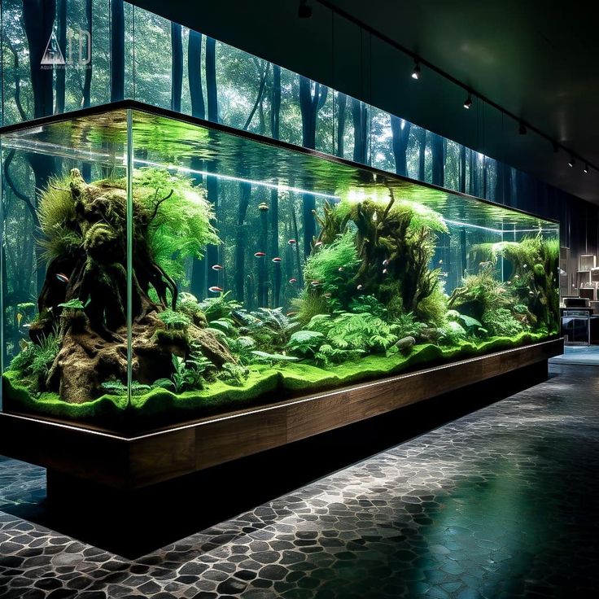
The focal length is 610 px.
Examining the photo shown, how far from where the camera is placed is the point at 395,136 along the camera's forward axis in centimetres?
910

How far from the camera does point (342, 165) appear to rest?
14.8ft

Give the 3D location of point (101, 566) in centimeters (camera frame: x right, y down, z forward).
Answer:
(-95, 128, 294)

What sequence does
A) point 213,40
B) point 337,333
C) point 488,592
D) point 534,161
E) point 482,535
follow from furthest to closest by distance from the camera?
1. point 534,161
2. point 213,40
3. point 337,333
4. point 482,535
5. point 488,592

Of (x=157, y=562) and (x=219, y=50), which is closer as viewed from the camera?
(x=157, y=562)

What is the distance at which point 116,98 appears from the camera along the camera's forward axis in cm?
510

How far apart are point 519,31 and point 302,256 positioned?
121 inches

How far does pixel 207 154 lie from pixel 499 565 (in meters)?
2.69

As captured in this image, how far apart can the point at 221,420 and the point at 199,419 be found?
13cm

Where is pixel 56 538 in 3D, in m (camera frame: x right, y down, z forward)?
(-1.30, 1.28, 3.28)

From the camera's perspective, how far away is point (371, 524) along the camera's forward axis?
11.2ft

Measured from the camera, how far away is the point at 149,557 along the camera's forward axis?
3033mm

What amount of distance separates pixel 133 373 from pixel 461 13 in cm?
409

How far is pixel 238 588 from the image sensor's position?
267cm

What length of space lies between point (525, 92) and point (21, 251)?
20.3 ft

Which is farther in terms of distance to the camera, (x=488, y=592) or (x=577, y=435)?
(x=577, y=435)

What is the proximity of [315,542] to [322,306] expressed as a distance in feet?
6.27

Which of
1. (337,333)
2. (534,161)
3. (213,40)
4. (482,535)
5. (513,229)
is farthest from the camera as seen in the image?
(534,161)

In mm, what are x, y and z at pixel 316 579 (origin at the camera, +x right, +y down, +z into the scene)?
(75, 1255, 2748)

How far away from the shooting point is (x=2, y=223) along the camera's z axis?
382 centimetres

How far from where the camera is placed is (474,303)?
23.1ft

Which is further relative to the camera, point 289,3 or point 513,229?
point 513,229

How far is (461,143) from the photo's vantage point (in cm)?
1014
